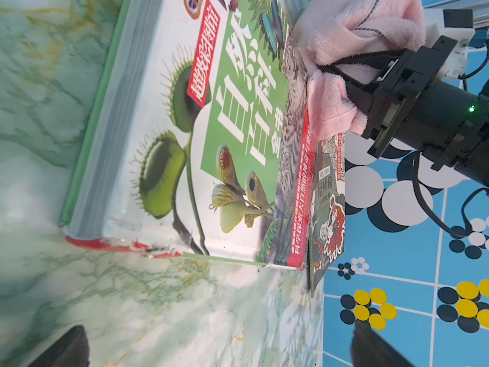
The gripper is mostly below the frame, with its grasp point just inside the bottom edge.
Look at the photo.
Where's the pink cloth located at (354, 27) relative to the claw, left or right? Right.
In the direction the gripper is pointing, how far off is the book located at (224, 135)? 0.070 m.
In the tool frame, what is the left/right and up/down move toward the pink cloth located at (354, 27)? Right by 0.133 m, then up by 0.099 m.
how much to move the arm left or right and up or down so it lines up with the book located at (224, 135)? Right by 0.005 m, then up by 0.048 m.
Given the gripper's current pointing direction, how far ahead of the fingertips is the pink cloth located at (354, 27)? 0.232 m.
